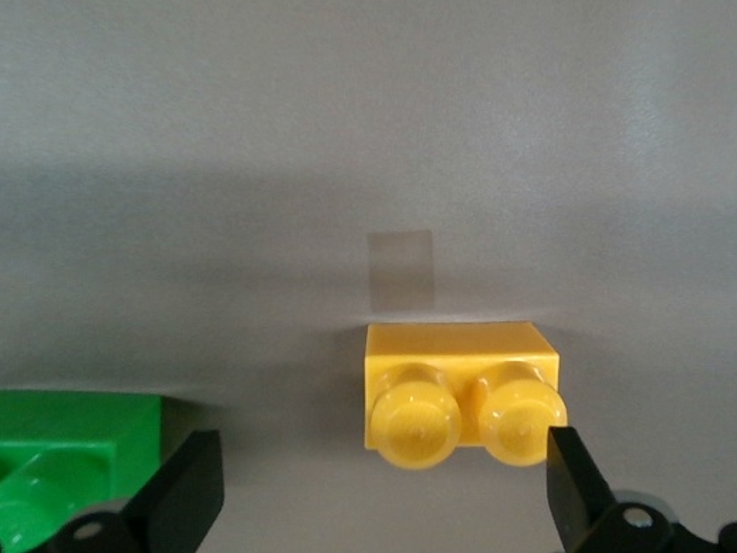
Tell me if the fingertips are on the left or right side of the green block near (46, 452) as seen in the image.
right
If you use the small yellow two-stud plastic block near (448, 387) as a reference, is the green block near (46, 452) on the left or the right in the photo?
left
